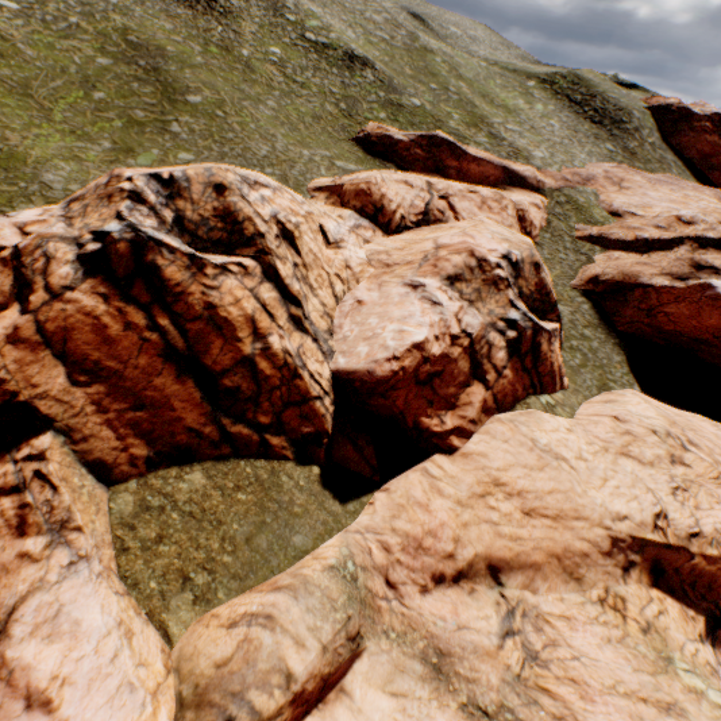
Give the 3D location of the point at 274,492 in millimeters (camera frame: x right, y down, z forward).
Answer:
(-3345, 5075, 16730)

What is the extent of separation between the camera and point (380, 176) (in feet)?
94.0

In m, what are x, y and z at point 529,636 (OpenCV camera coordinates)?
(5.66, 9.26, 14.95)

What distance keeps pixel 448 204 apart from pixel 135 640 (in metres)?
30.1

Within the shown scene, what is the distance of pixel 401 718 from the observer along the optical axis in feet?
41.7

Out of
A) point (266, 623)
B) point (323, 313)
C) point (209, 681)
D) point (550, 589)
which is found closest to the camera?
point (209, 681)

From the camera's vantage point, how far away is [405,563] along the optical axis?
16.2 meters

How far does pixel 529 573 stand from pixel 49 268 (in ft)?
67.6

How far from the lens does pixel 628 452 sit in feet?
68.5

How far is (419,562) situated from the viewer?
16295mm

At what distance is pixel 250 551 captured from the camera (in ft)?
49.6

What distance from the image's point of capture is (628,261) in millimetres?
33399

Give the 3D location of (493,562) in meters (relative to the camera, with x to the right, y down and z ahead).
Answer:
(4.94, 7.53, 16.54)

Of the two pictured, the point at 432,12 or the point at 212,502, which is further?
the point at 432,12

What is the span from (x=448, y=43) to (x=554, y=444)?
76.2 metres

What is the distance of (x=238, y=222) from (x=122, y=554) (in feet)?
42.6

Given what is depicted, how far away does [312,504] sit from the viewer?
17.0 m

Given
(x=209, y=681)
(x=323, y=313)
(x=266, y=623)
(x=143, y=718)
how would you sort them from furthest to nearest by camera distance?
(x=323, y=313) → (x=266, y=623) → (x=209, y=681) → (x=143, y=718)

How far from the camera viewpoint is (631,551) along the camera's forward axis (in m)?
17.6

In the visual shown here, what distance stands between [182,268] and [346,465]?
10289 mm

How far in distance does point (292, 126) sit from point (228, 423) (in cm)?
2761

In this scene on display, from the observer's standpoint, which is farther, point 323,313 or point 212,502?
point 323,313

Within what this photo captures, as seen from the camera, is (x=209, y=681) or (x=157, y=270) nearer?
(x=209, y=681)
